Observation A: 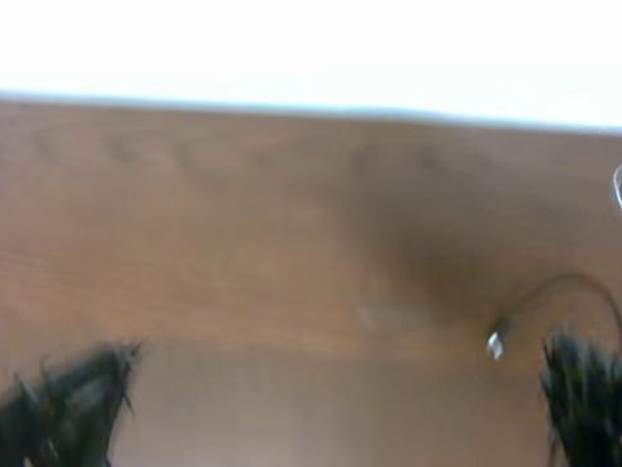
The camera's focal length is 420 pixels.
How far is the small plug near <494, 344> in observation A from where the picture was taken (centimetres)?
44.7 centimetres

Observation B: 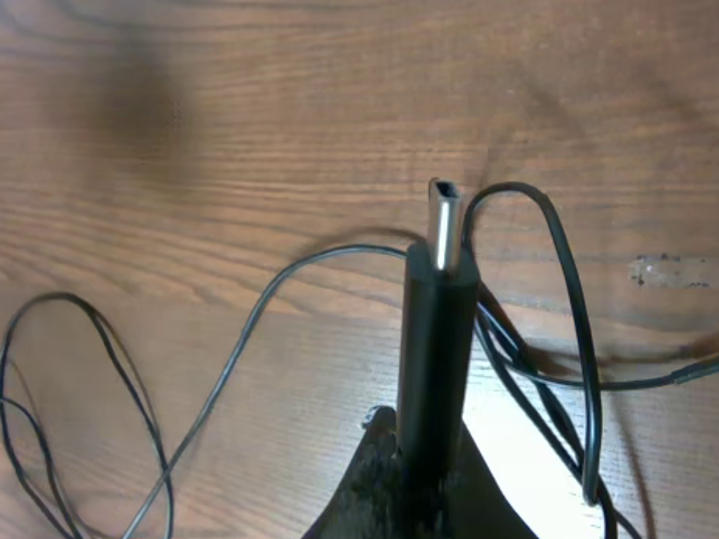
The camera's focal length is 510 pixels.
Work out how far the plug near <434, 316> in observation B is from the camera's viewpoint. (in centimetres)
6.8 centimetres

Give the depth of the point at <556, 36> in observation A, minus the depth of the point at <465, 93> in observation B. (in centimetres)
18.7 centimetres

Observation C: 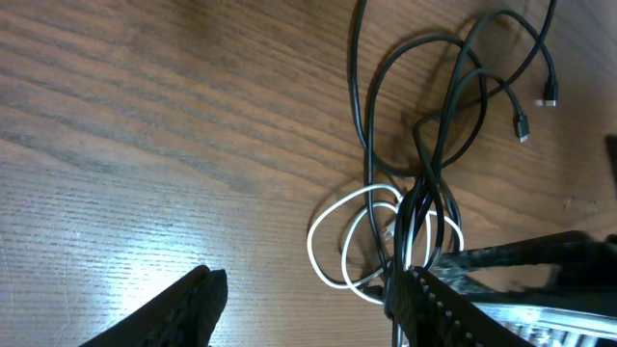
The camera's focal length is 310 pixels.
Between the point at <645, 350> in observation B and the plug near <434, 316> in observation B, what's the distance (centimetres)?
23.7 centimetres

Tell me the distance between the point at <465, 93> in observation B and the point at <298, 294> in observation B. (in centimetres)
17.2 centimetres

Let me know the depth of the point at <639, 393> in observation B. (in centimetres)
25.8 centimetres

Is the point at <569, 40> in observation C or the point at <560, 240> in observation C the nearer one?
the point at <560, 240> in observation C

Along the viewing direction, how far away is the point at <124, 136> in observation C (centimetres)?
17.5 centimetres

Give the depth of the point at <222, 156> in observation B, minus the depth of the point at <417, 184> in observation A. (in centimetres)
-16.8 centimetres

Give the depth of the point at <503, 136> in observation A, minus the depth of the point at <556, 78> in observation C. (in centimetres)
27.2 centimetres

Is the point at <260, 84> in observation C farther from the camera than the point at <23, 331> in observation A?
no

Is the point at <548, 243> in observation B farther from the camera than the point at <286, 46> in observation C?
yes

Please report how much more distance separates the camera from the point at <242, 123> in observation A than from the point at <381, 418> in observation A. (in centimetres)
18.8 centimetres

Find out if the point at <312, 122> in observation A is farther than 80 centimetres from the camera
no

